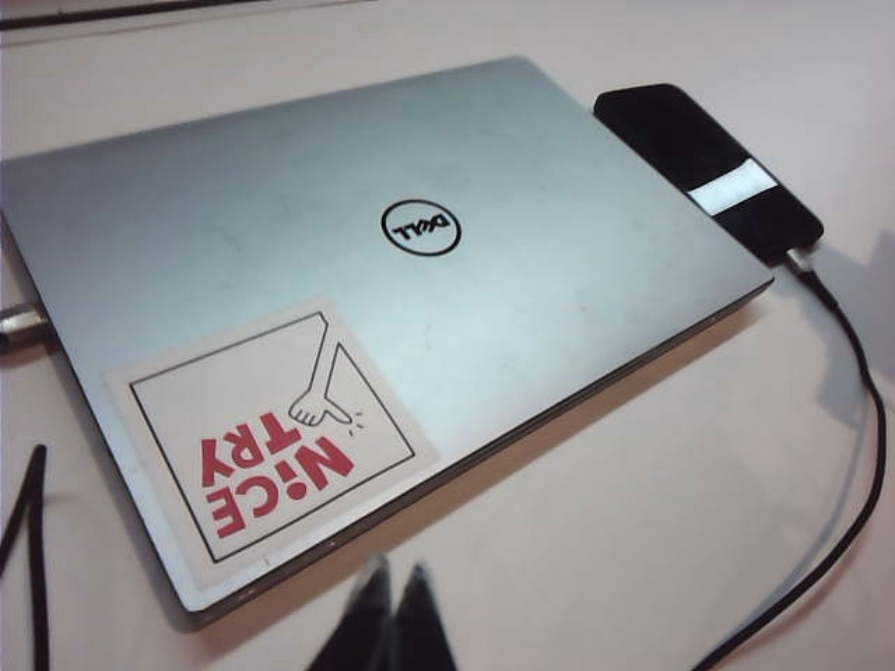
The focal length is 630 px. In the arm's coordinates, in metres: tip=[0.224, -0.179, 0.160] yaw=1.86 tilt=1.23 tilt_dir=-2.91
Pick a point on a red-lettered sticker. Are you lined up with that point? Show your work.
Red-lettered sticker: at (273, 435)
Spot straight below the gripper: below the image
Gap right in the image ≈ -0.043 m
Gap up in the image ≈ 0.091 m
Image right, in the arm's axes = (cos(yaw), sin(yaw)) = (cos(1.86), sin(1.86)) = (-0.285, 0.958)
Image up, in the arm's axes = (-sin(yaw), cos(yaw)) = (-0.958, -0.285)
Move = gap right × image right + gap up × image up = -0.043 × (-0.285, 0.958) + 0.091 × (-0.958, -0.285) = (-0.075, -0.067) m
Target = tip + move = (0.224, -0.179) + (-0.075, -0.067) = (0.149, -0.246) m
Distance to move = √((-0.075)² + (-0.067)²) = 0.101 m
Lined up (within 0.02 m)? 0.101 ≥ 0.02, so no
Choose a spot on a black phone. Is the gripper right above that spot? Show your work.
Black phone: at (706, 168)
Spot straight below the gripper: below the image
Gap right in the image ≈ 0.186 m
Gap up in the image ≈ 0.324 m
Image right, in the arm's axes = (cos(yaw), sin(yaw)) = (cos(1.86), sin(1.86)) = (-0.285, 0.958)
Image up, in the arm's axes = (-sin(yaw), cos(yaw)) = (-0.958, -0.285)
Move = gap right × image right + gap up × image up = 0.186 × (-0.285, 0.958) + 0.324 × (-0.958, -0.285) = (-0.363, 0.086) m
Target = tip + move = (0.224, -0.179) + (-0.363, 0.086) = (-0.139, -0.093) m
Distance to move = √((-0.363)² + 0.086²) = 0.373 m
Lined up (within 0.02 m)? 0.373 ≥ 0.02, so no
